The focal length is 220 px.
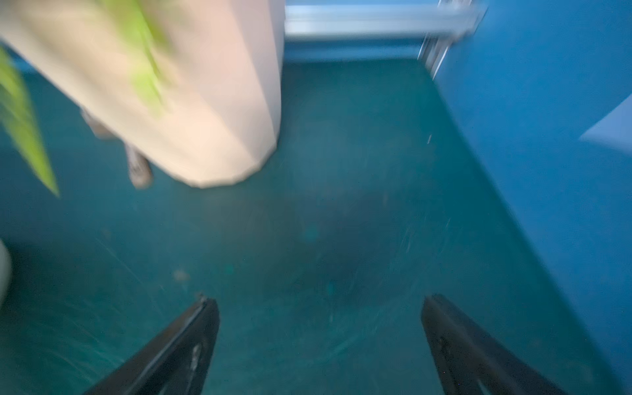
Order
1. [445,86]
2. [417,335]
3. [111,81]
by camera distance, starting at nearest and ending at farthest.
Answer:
[111,81]
[417,335]
[445,86]

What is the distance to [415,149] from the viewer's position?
32.2 centimetres

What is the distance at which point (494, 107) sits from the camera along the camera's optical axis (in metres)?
0.31

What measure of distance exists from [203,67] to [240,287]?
17.8cm

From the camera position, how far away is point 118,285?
212 millimetres

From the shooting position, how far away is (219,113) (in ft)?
0.57

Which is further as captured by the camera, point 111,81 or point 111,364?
point 111,364

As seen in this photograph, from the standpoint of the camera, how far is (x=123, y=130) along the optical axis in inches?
6.70

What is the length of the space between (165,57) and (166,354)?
13.4cm

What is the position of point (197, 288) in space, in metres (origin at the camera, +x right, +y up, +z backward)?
(-0.113, -0.087, -0.215)

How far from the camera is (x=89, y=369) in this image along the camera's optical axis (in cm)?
18.0

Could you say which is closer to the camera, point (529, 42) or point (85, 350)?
point (85, 350)

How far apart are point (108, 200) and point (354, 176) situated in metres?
0.30

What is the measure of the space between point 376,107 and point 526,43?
186 mm

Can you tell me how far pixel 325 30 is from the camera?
32.7 centimetres

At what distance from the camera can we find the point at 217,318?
0.10 metres

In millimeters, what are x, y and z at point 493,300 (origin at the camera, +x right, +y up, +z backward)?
(180, -101, -222)

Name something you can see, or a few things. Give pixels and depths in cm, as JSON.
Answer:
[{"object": "ribbed flower pot", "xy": [212, 102], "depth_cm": 16.1}]
